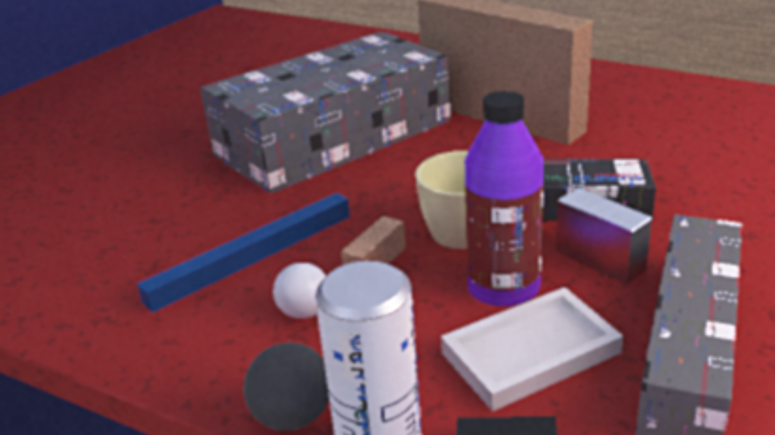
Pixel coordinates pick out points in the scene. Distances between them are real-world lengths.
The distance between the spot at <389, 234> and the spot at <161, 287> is 0.19 m.
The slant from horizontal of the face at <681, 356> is 0 degrees.
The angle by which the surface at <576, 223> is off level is 90 degrees.
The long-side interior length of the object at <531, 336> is 0.10 m.
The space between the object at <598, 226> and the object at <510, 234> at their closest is 0.04 m.
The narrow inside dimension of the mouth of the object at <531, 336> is 0.05 m.
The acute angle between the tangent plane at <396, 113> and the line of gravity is 0 degrees.
